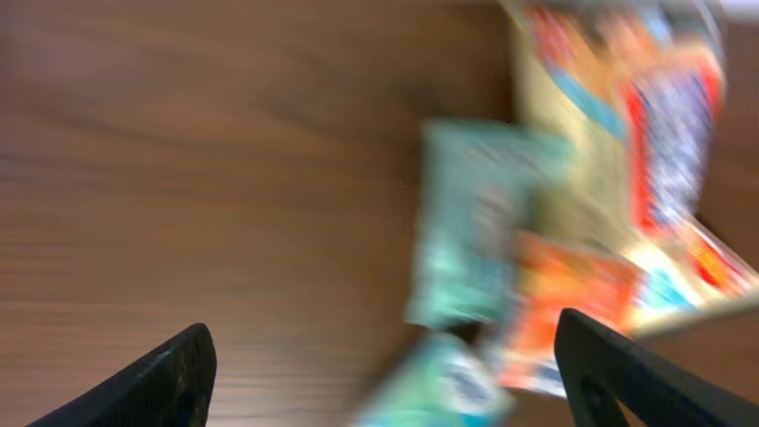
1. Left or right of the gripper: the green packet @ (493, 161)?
Right
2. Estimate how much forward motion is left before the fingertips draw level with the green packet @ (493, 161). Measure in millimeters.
137 mm
